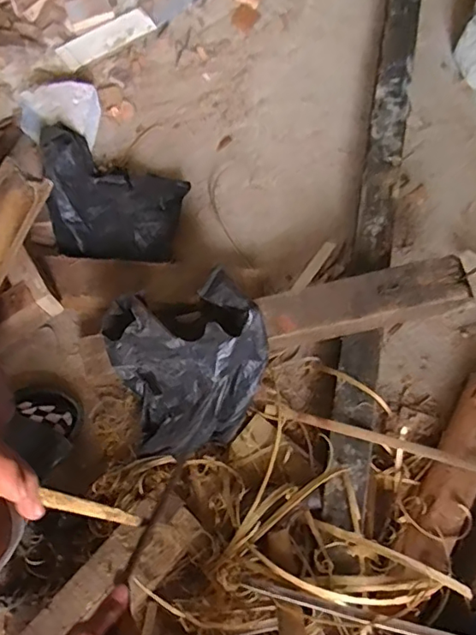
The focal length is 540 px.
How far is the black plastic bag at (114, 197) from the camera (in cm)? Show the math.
Opposite edges: (50, 192), (188, 192)
Physical size ≈ 21.2 cm
Apparent size = 188 − 50 = 138 px
Depth = focal length × physical size ÷ apparent size = 540 × 21.2 ÷ 138 = 83.0 cm
